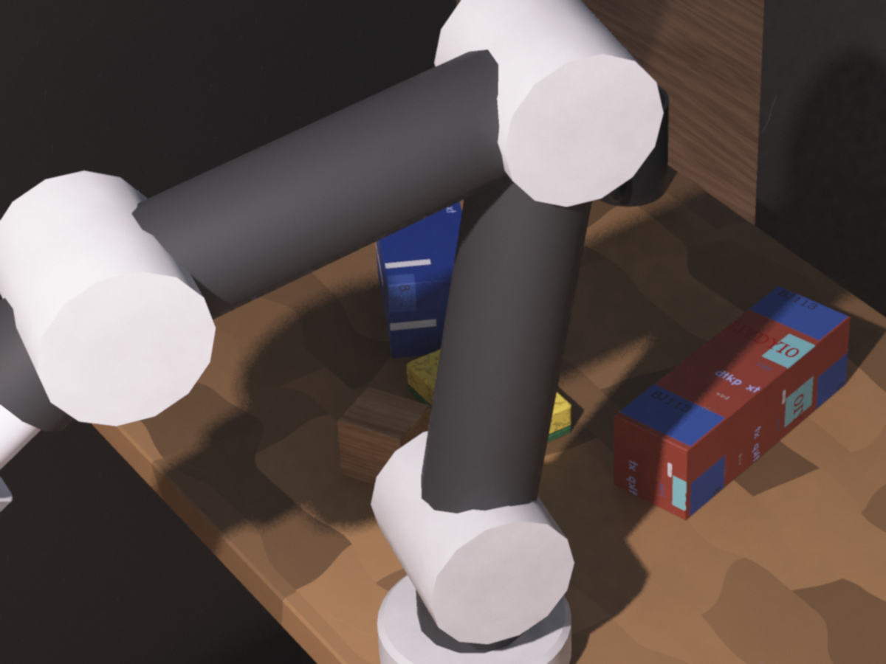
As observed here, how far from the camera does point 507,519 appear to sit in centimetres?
164.5

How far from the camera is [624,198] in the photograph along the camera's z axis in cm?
219.0

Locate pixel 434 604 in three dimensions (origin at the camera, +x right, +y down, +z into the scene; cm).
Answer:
(-0.5, 17.0, 165.6)

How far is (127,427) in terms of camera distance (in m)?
1.980

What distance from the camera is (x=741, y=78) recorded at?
3742mm

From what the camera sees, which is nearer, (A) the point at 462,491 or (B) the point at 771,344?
(A) the point at 462,491

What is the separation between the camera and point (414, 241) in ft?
6.700

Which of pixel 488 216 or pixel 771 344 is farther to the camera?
pixel 771 344

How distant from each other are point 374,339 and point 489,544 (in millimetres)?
439

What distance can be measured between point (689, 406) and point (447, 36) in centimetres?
43.5

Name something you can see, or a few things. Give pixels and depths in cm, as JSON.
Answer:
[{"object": "box", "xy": [729, 402], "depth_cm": 187.6}]

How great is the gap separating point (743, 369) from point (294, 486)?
13.16 inches

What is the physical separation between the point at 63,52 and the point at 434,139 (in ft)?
2.782

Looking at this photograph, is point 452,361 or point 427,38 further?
point 427,38

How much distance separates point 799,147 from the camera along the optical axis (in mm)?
2387

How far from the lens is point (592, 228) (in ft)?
7.122

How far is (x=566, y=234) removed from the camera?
1.555 meters

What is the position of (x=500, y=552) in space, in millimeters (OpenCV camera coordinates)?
(36, 137, 1652)
